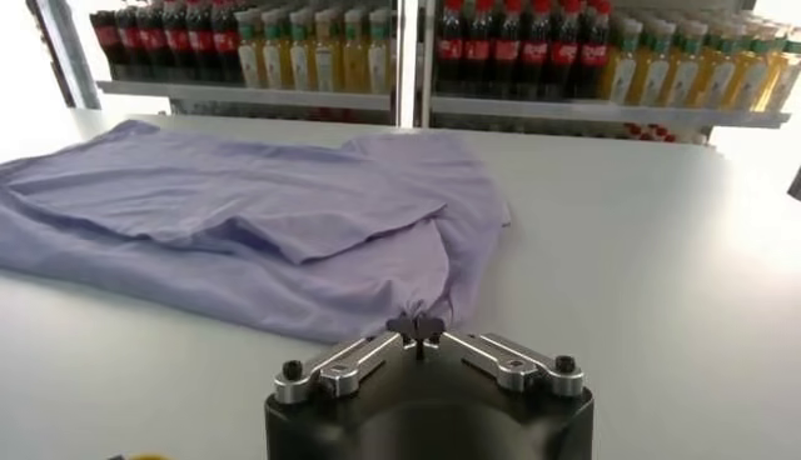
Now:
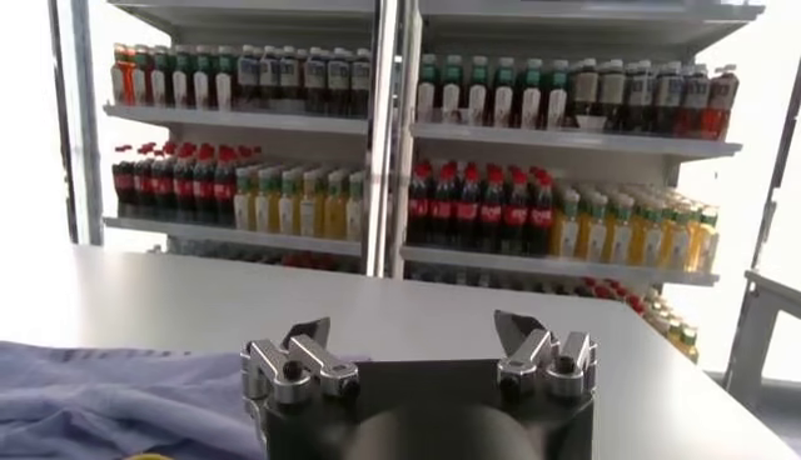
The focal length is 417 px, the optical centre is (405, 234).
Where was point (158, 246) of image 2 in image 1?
[162, 112]
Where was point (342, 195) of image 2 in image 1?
[362, 39]
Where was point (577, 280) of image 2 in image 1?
[620, 127]
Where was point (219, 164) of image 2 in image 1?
[214, 8]
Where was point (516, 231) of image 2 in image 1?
[563, 73]
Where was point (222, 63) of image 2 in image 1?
out of view
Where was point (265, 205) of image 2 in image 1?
[276, 56]
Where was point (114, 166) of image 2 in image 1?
[92, 17]
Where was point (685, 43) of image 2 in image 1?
out of view
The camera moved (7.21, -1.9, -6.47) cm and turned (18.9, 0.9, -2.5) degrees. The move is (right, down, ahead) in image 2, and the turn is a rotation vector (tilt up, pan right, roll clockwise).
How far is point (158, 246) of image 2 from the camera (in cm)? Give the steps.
Same point in image 1: (162, 112)
Lens distortion: small
Corrected for the turn = (162, 112) rotated by (-18.9, -0.9, 2.5) degrees = (166, 242)
Parallax in x = 166 − 158 = 8 px, too small to triangulate
Depth ≈ 156.5 cm
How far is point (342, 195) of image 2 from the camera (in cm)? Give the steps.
Same point in image 1: (362, 39)
Lens distortion: small
Corrected for the turn = (362, 39) rotated by (-18.9, -0.9, 2.5) degrees = (364, 187)
Parallax in x = 364 − 342 = 22 px
Pixels from centre = 364 − 405 = -41 px
Depth = (focal length × move right − pixels from centre × move ahead) / parallax = (417 × 7.21 − (-41) × (-6.47)) / 22 = (3006.57 − 265.27) / 22 = 2741.3 / 22 = 124.6 cm
